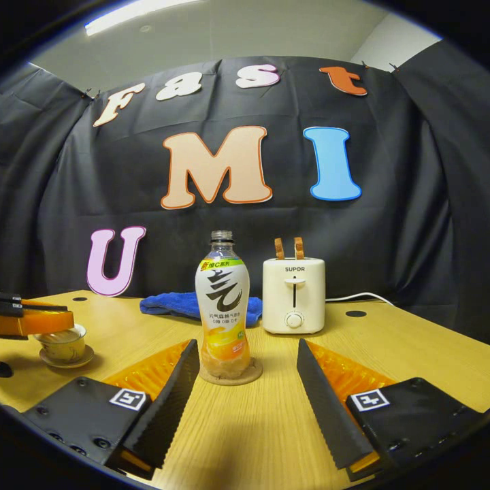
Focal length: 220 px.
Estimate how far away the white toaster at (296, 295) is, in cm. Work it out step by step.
Physical span ≈ 12.4 cm
Endpoints: (263, 295), (324, 295)
Span in pixels = 324 − 263 = 61 px
Distance = focal length × physical span / span in pixels = 220 × 12.4 / 61 = 44.7 cm
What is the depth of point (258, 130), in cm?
71.9
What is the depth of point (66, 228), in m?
0.802
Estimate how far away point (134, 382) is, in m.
0.079
